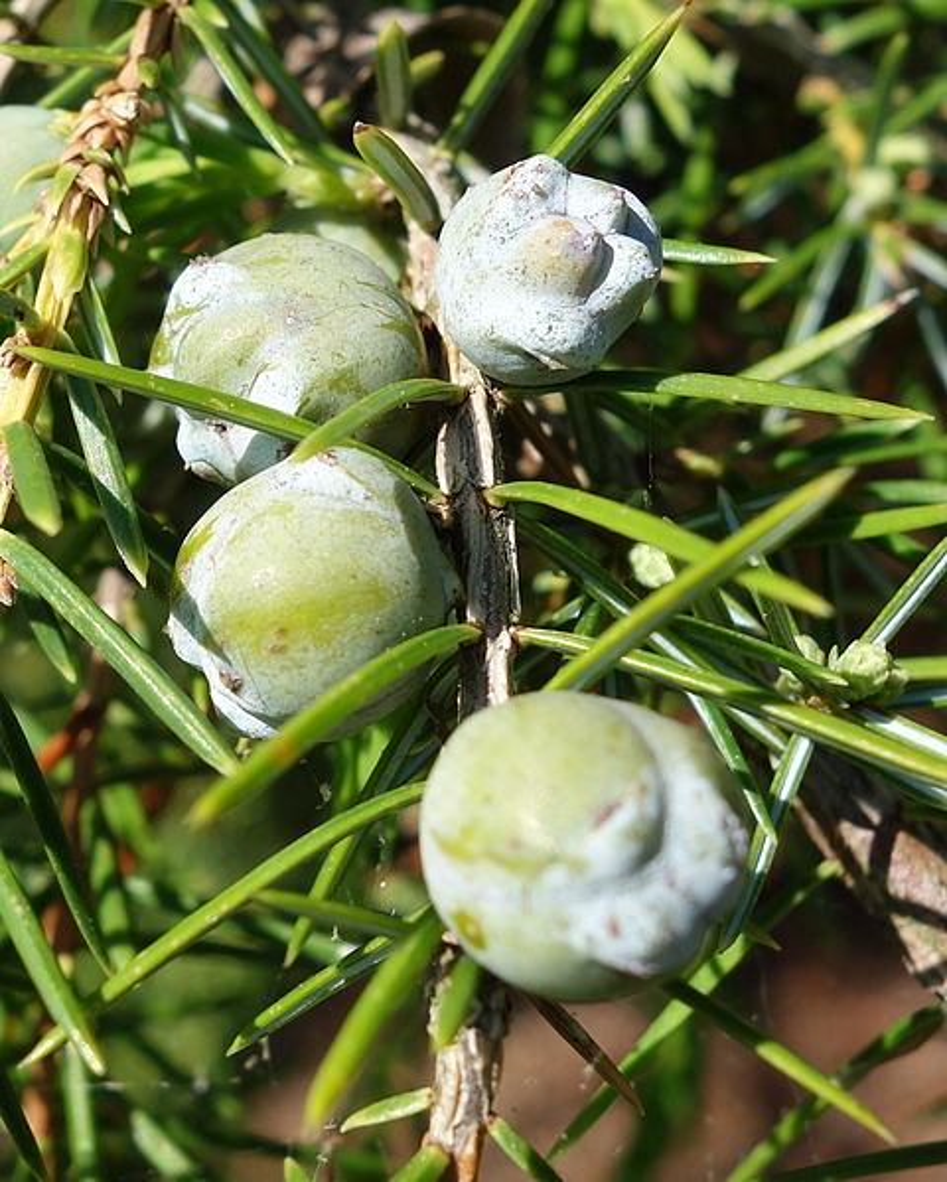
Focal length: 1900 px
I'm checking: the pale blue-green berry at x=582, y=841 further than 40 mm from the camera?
yes
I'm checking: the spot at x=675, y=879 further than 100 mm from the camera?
no
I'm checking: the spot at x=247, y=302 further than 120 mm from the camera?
no
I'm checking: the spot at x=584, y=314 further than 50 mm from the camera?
yes
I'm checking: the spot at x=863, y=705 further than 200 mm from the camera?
no
